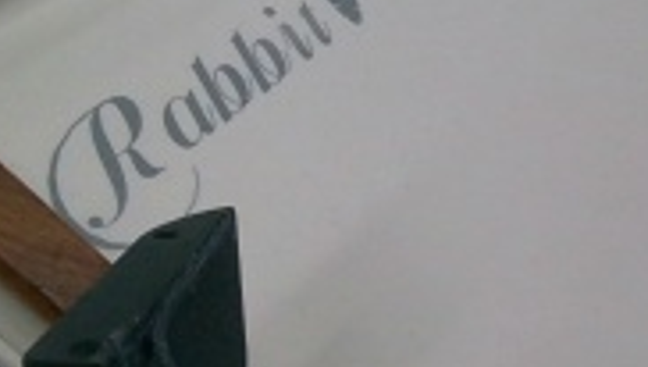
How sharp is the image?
Soft and slightly blurry.
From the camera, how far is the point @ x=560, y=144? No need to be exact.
It's about 20 centimeters away.
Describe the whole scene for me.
A pale, plain surface fills most of the view, with grey decorative lettering running diagonally across its upper left. A dark, angular piece, probably part of the gripper, juts in from the bottom left. Behind it, a strip of brown wood runs along the left edge.
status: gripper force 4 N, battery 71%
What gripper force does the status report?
The reported gripper force is 4 N.
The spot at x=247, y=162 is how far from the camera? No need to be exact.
The depth is 18 centimeters.
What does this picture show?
It shows a close view of a pale surface with fancy grey lettering, with a dark angular part and a strip of brown wood at the lower left.
